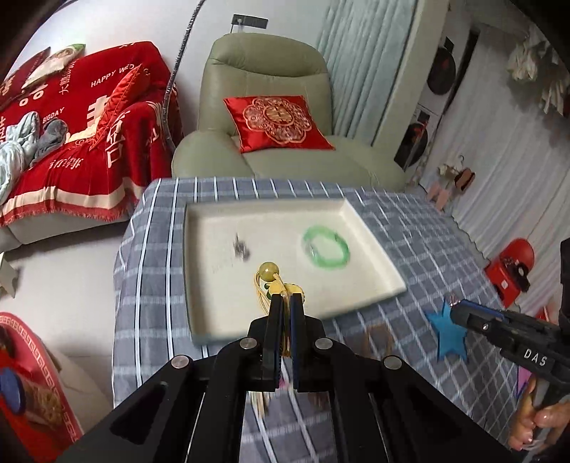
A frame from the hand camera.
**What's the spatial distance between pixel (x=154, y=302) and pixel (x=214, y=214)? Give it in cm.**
About 16.8 centimeters.

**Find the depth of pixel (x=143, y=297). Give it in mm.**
About 219 millimeters.

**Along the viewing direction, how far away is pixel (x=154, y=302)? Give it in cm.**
About 22.1 centimeters.

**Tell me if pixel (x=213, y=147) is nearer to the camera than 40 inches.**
Yes.

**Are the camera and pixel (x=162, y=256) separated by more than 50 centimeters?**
No.

